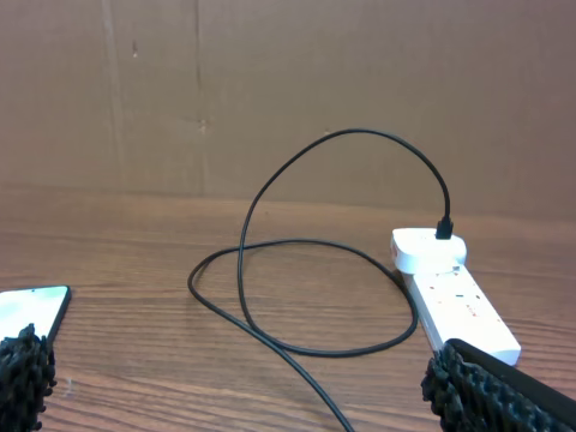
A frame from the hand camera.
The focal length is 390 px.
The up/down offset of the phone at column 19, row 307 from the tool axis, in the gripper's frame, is 171 mm down.
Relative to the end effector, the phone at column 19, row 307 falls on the left.
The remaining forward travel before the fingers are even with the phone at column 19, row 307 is 235 mm.
